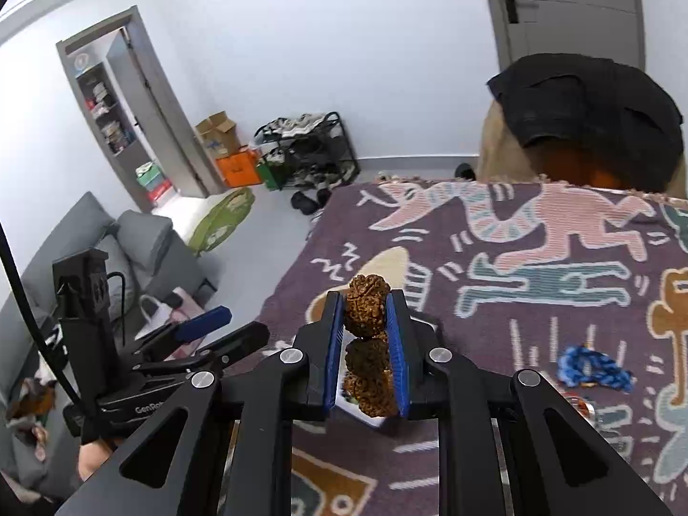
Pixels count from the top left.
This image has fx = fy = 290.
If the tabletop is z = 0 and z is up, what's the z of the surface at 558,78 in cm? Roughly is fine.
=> about 12 cm
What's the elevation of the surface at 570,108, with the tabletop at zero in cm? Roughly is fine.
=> about 8 cm
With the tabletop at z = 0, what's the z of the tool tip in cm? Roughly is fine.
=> about 19 cm
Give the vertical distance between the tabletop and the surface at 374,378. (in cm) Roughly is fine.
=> about 17 cm
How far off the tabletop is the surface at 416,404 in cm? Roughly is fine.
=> about 22 cm
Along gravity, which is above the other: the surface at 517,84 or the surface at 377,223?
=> the surface at 517,84
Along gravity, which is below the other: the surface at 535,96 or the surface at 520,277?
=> the surface at 520,277
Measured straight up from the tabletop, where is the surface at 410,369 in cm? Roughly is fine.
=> about 22 cm
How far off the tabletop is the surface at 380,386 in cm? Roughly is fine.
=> about 16 cm
